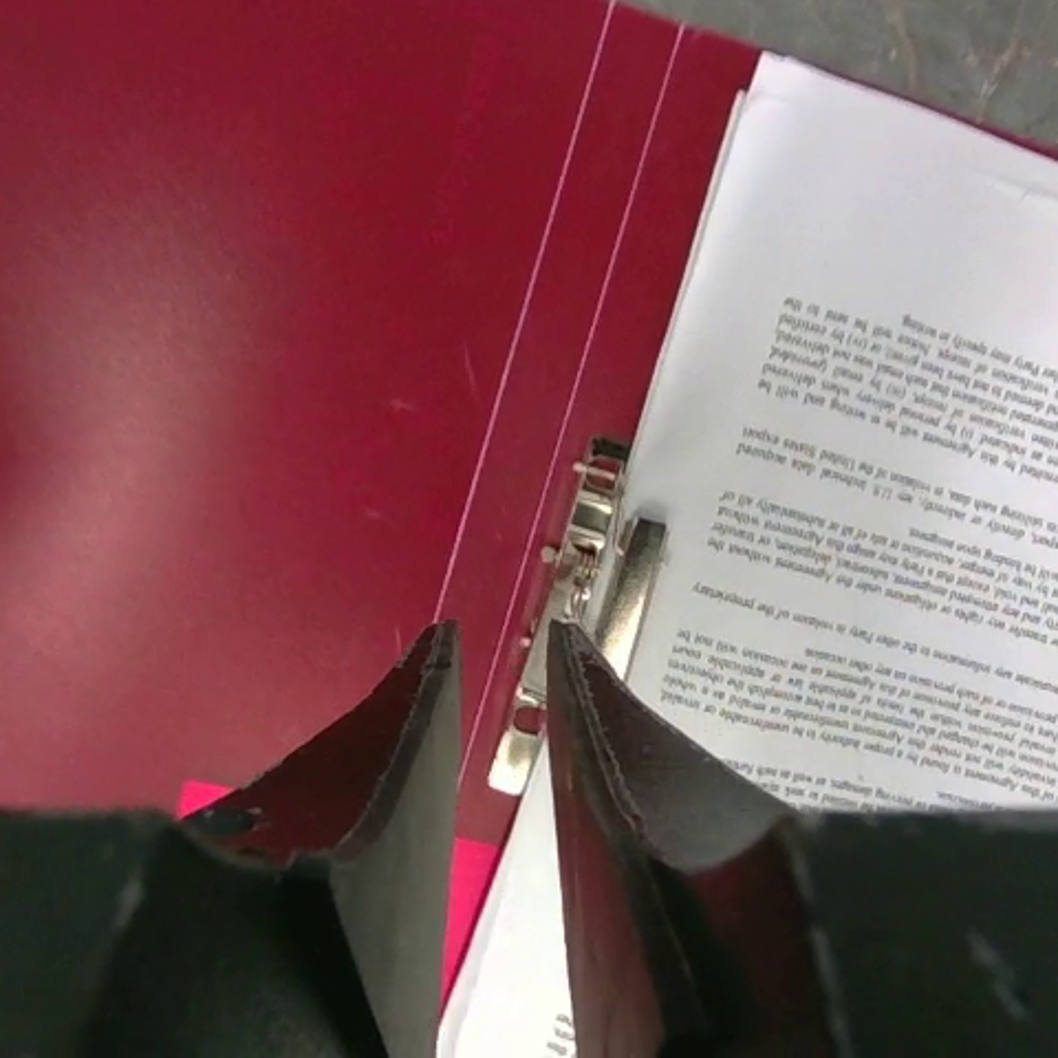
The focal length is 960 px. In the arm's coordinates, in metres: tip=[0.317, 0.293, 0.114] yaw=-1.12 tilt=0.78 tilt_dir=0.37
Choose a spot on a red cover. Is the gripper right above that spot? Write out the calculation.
Red cover: pixel (122, 309)
Going straight down, the gripper lands at: (473, 553)
Error right in the image ≈ -0.088 m
Error up in the image ≈ 0.063 m
Image right, in the arm's axes = (cos(yaw), sin(yaw)) = (cos(-1.12), sin(-1.12)) = (0.436, -0.900)
Image up, in the arm's axes = (-sin(yaw), cos(yaw)) = (0.900, 0.436)
Move = error right × image right + error up × image up = -0.088 × (0.436, -0.900) + 0.063 × (0.900, 0.436) = (0.018, 0.107) m
Goal = tip + move = (0.317, 0.293) + (0.018, 0.107) = (0.335, 0.400) m
Distance to move = √(0.018² + 0.107²) = 0.109 m
Lined up (within 0.02 m)? 0.109 ≥ 0.02, so no
